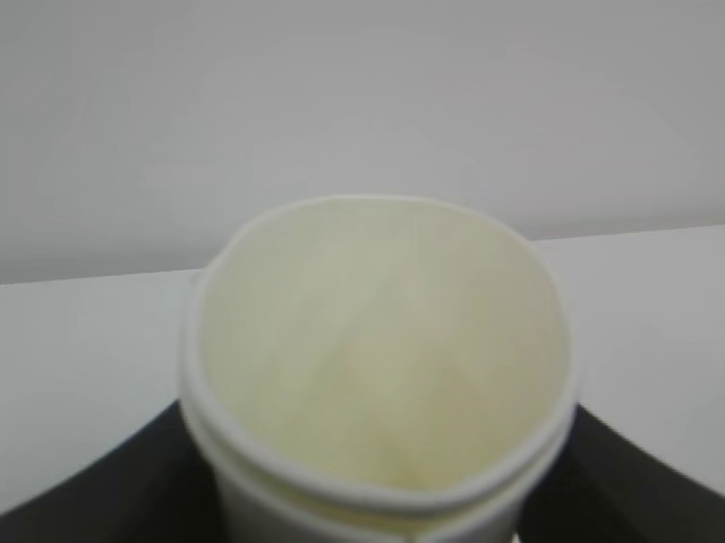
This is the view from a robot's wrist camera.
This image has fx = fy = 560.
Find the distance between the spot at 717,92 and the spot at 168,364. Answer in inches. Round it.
About 12 inches.
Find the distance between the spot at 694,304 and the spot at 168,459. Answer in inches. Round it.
About 9 inches.
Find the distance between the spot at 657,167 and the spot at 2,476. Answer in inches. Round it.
About 13 inches.
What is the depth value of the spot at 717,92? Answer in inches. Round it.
About 12 inches.
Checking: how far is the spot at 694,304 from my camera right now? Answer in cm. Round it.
About 24 centimeters.
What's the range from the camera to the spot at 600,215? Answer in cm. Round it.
About 32 centimeters.
